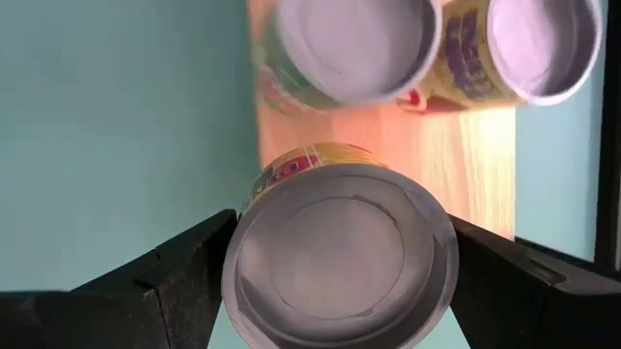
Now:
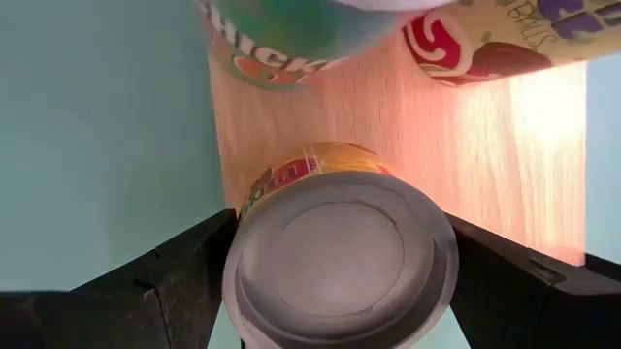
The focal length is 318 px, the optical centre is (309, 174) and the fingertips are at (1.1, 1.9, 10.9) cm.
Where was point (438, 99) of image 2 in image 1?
[408, 124]
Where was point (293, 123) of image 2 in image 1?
[310, 140]
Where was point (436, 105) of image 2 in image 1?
[406, 128]
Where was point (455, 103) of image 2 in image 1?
[420, 127]
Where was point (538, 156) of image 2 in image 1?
[479, 167]
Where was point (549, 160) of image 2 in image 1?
[487, 170]
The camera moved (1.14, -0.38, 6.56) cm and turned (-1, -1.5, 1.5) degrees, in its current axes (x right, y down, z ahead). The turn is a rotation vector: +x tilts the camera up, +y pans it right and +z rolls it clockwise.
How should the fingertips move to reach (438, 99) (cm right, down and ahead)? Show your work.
In image 1: (408, 124)
Lens distortion: small
With the camera's turn undone = (408, 124) rotated by (1, 1.5, -1.5) degrees = (416, 115)
Disparity in x = 416 − 438 = -22 px
Pixels from centre = 416 − 309 = 107 px
Depth = (focal length × move right − pixels from centre × move ahead) ÷ disparity = (318 × 1.14 − 107 × 6.56) ÷ (-22) = (362.52 − 701.92) ÷ (-22) = -339.4 ÷ (-22) = 15.4 cm
Right of the camera = (x − centre x) × depth ÷ focal length = (438 − 309) × 15.4 ÷ 318 = 6.2 cm
Down from the camera = (y − centre y) × depth ÷ focal length = (99 − 174) × 15.4 ÷ 318 = -3.6 cm
Offset = (right, down, depth) − fingertips = (6.2, -3.6, 15.4) − (1.1, 1.9, 10.9) = (5.1, -5.5, 4.5) cm
Between the fingers? no
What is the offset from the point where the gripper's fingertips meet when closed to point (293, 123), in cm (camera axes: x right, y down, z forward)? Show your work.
In image 1: (310, 140)
Lens distortion: small
With the camera's turn undone = (310, 140) rotated by (1, 1.5, -1.5) degrees = (317, 134)
Disparity in x = 317 − 293 = 24 px
Pixels from centre = 317 − 309 = 8 px
Depth = (focal length × move right − pixels from centre × move ahead) ÷ disparity = (318 × 1.14 − 8 × 6.56) ÷ 24 = (362.52 − 52.48) ÷ 24 = 310.04 ÷ 24 = 12.9 cm
Right of the camera = (x − centre x) × depth ÷ focal length = (293 − 309) × 12.9 ÷ 318 = -0.6 cm
Down from the camera = (y − centre y) × depth ÷ focal length = (123 − 174) × 12.9 ÷ 318 = -2.1 cm
Offset = (right, down, depth) − fingertips = (-0.6, -2.1, 12.9) − (1.1, 1.9, 10.9) = (-1.7, -4.0, 2.0) cm
Between the fingers? no
